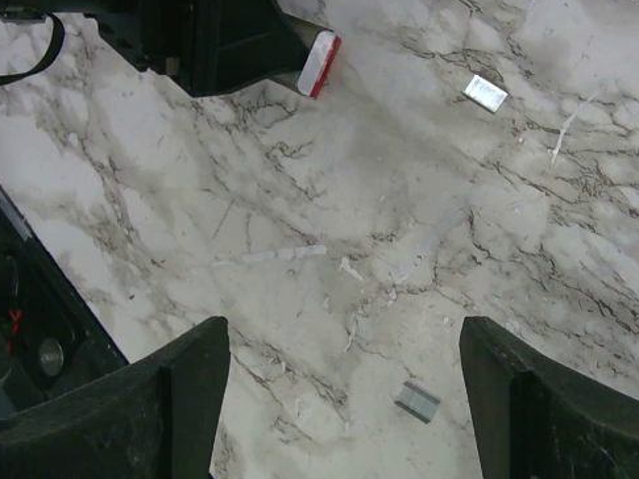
Does the end effector need a leftward or rightward shift to align with the marble?
Hmm, right.
In gripper-forward terms, how far away is the marble from the tips? Roughly is fine.
7 cm more.
